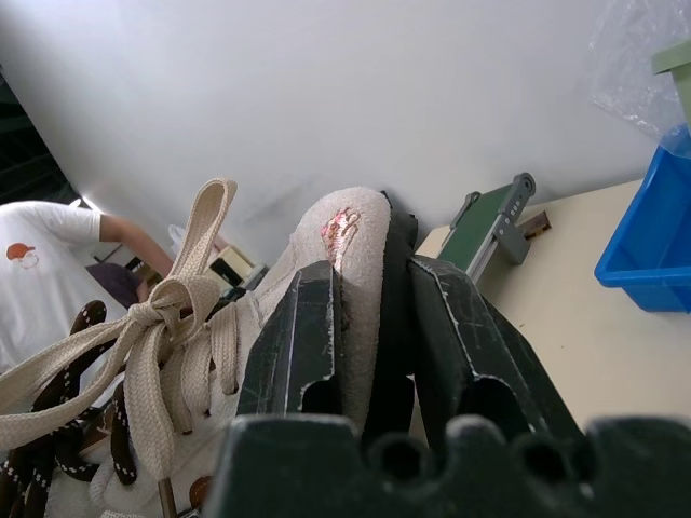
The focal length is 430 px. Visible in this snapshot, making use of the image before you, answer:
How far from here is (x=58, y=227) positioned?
1.039 metres

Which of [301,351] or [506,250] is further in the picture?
[506,250]

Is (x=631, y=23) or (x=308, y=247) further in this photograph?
(x=631, y=23)

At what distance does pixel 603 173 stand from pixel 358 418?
61.4 cm

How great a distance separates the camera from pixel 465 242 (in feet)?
1.983

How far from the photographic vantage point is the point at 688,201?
431 millimetres

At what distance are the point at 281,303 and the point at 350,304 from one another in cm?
1.4

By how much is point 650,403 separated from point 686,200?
0.228m

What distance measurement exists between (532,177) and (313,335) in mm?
641

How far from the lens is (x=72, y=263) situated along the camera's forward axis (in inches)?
41.12

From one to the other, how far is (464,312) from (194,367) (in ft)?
0.263

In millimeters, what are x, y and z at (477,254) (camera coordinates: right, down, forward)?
(181, -7, 559)

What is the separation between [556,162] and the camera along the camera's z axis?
60.2cm

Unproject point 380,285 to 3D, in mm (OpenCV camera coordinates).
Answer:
(8, 5, 87)

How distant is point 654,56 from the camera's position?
11.74 inches

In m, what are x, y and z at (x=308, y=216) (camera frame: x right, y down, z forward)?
(-0.009, -0.012, 0.121)

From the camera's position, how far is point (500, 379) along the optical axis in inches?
2.43

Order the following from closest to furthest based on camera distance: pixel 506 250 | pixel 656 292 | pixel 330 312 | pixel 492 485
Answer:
1. pixel 492 485
2. pixel 330 312
3. pixel 656 292
4. pixel 506 250

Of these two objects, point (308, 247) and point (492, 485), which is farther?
point (308, 247)

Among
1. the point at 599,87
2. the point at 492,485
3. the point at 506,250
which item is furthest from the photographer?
the point at 506,250

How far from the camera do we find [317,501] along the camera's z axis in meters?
0.048

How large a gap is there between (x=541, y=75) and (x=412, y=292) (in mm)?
548

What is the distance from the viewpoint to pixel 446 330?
6.9 centimetres
